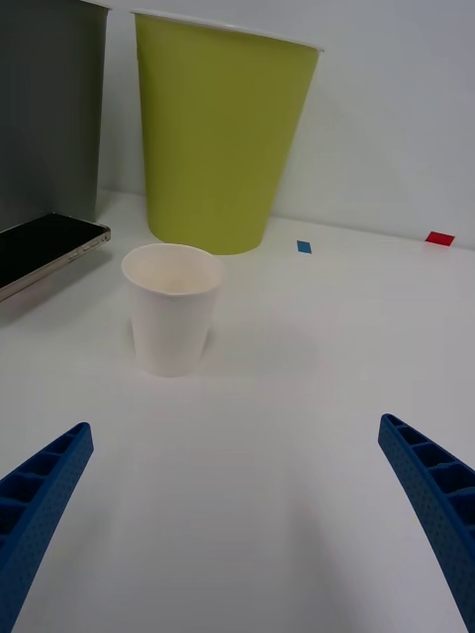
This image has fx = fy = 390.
Query: Before I pick it up, is the white paper cup located at (173, 300) wider than 36 millimetres? Return a boolean.
Result: true
Query: Which is more close to camera, the black phone located at (24, 255) or the white paper cup located at (173, 300)?
Result: the white paper cup
Query: From where this photo was taken, how far away is the light green bin located at (218, 126)?
Result: about 384 millimetres
